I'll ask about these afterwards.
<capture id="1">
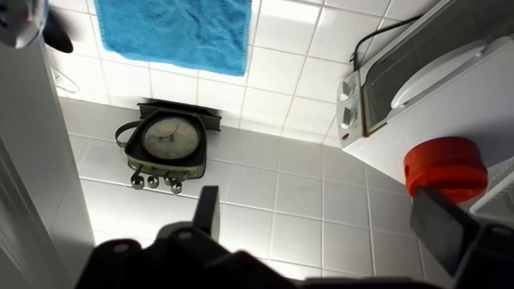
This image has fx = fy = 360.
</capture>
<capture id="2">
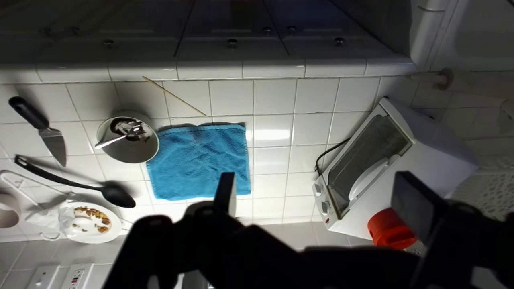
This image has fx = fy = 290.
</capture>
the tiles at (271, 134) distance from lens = 84 cm
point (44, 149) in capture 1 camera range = 21 cm
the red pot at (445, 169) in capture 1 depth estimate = 58 cm
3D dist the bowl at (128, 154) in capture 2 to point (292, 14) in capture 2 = 70 cm
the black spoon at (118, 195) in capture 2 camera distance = 89 cm
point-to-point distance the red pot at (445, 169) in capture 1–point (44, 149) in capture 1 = 56 cm
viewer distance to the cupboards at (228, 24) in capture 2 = 92 cm
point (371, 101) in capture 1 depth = 66 cm
